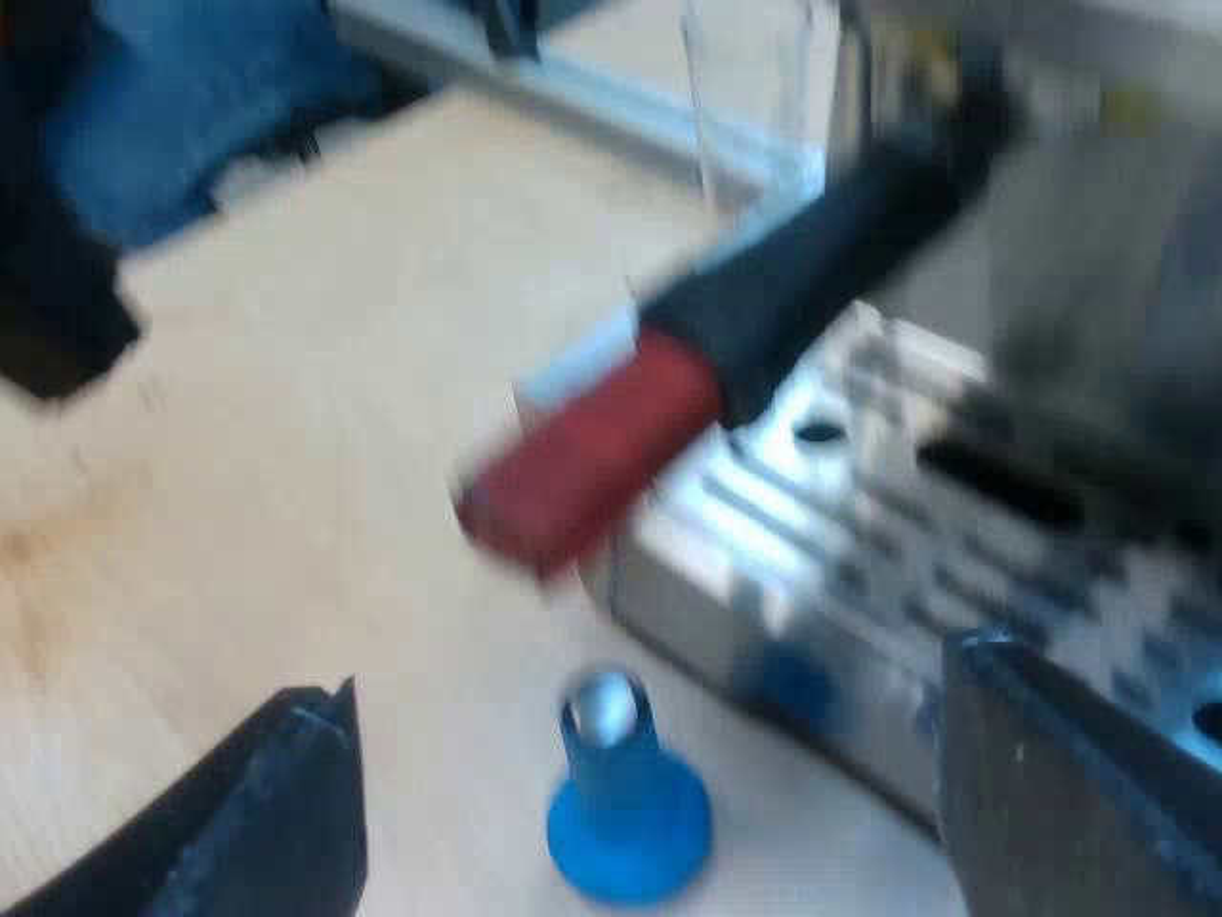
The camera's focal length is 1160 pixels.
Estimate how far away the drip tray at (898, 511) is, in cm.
38.1
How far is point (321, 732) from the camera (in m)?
0.10
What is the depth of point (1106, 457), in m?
0.37
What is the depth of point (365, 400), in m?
0.52
